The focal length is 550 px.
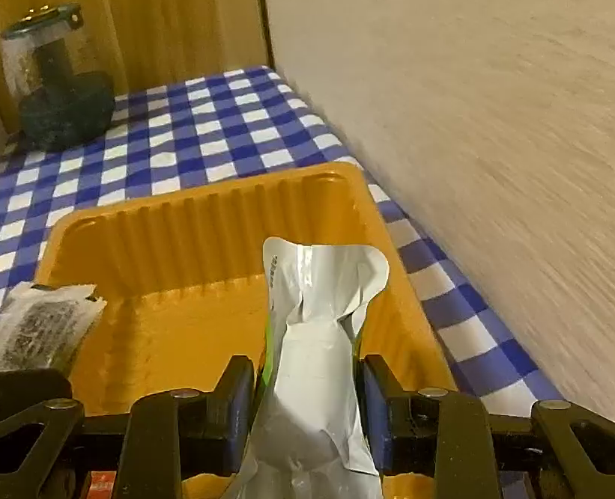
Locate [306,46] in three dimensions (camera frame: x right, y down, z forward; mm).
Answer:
(-1, -224, 590)

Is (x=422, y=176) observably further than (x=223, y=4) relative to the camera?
No

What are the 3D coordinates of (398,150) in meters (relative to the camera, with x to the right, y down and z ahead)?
(0.070, -0.075, 0.421)

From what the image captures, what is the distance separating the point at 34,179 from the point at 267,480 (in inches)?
22.05

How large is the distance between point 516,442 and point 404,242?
32.5cm

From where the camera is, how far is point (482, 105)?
289 mm

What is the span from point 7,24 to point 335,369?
0.70 meters

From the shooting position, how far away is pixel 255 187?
1.219ft

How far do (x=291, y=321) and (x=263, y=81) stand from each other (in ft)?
1.99

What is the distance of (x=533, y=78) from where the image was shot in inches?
9.35

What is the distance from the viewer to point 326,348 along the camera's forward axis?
0.14 meters

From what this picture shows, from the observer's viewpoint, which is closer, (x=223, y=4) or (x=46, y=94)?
(x=46, y=94)

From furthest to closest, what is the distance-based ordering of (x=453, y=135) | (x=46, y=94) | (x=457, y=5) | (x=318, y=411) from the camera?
(x=46, y=94) → (x=453, y=135) → (x=457, y=5) → (x=318, y=411)

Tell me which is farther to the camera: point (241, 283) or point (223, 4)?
point (223, 4)

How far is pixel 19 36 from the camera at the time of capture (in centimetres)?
53.4

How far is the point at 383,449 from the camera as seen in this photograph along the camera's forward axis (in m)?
0.10

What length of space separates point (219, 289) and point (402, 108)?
183 millimetres

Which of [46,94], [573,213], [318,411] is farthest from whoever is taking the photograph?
[46,94]

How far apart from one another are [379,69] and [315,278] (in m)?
0.30

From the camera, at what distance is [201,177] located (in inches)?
20.51

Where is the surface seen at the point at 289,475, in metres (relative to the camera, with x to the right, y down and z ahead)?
(-0.004, 0.049, 0.116)

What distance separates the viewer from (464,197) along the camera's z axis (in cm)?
34.1

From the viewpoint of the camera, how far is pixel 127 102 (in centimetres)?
71.0
